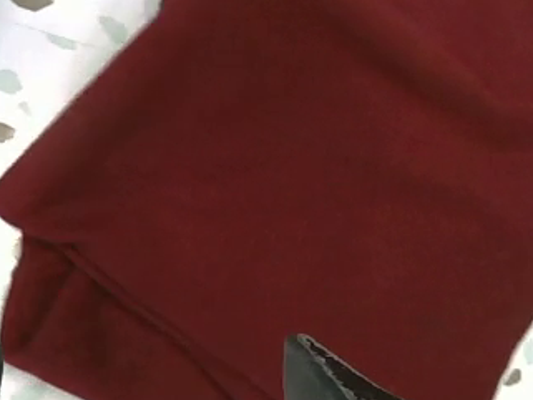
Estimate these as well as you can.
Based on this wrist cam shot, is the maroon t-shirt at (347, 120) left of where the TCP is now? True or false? false
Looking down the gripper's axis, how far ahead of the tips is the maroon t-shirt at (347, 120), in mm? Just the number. 127
